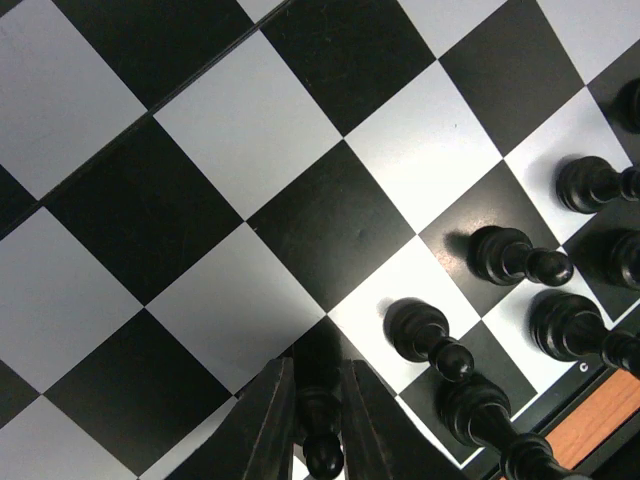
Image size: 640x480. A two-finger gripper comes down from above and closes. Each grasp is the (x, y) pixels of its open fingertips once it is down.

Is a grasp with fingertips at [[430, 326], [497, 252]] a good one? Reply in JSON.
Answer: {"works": false, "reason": "finger_hits_object"}

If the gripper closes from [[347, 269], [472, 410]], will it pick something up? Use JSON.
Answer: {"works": false, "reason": "blocked"}

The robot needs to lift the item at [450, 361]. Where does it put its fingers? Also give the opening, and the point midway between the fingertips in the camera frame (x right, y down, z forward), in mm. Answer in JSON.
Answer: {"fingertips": [[368, 386], [471, 280]], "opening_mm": 38, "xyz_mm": [27, 24, 100]}

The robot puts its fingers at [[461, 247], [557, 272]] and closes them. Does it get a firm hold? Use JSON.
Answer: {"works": true}

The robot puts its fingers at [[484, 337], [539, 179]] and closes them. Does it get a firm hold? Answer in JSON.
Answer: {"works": true}

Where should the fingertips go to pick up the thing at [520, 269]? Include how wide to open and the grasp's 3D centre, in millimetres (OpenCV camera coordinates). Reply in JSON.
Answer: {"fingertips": [[442, 287], [576, 224]], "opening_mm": 41, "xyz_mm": [51, 4, 102]}

